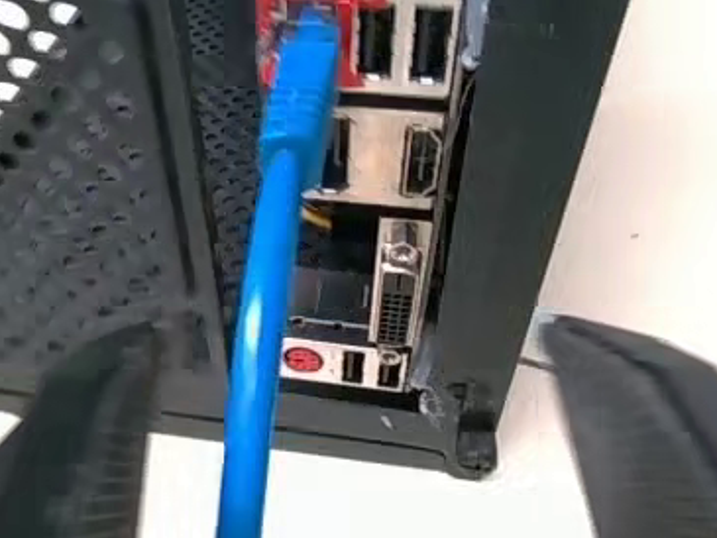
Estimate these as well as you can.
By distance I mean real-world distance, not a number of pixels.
How far off is the spot at pixel <360, 244> from the spot at pixel <664, 452>?
About 0.089 m.
How far is it from the spot at pixel <283, 281> over to the spot at pixel <109, 171>?
My estimate is 0.064 m.
What is the distance between the camera and the spot at pixel <283, 281>?
0.091 m.
Quick check: how far is the port at pixel <376, 42> from the spot at pixel <429, 185>?
Close to 0.031 m.
